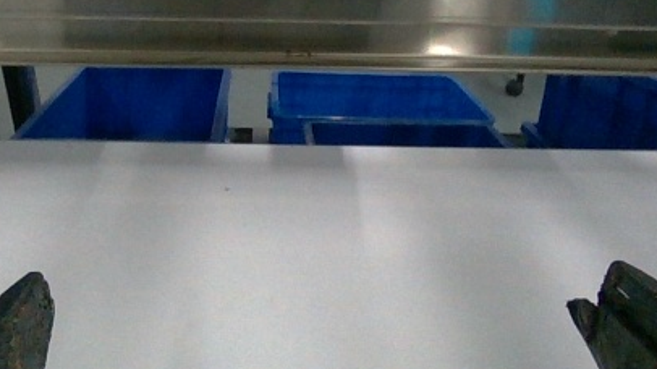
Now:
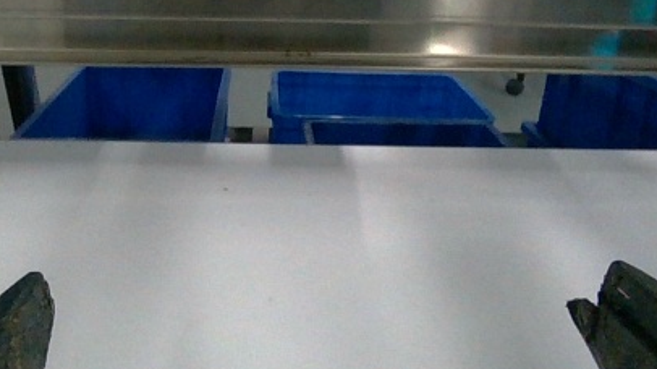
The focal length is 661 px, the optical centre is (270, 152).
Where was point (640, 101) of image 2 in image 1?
[639, 102]
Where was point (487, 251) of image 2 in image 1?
[487, 251]
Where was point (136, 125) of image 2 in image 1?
[136, 126]
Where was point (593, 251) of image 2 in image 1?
[592, 251]
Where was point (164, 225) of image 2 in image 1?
[164, 226]
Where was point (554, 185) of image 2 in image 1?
[554, 185]
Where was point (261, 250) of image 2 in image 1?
[261, 250]
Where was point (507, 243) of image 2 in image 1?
[507, 243]
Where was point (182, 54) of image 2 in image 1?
[182, 54]
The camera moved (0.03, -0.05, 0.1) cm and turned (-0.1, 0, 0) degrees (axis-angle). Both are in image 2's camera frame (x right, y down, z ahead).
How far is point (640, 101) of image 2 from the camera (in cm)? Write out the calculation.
In image 1: (639, 102)
Lens distortion: small
Without the rotation = (639, 102) rotated by (0.1, 0, 0) degrees = (639, 101)
Shift in x = 639 − 640 = -1 px, too small to triangulate
Depth by eye ≈ 81.0 cm
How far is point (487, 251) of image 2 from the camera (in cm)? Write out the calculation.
In image 1: (487, 251)
Lens distortion: small
Without the rotation = (487, 251) rotated by (0.1, 0, 0) degrees = (487, 250)
Shift in y = 250 − 251 = -1 px, too small to triangulate
Depth by eye ≈ 41.8 cm
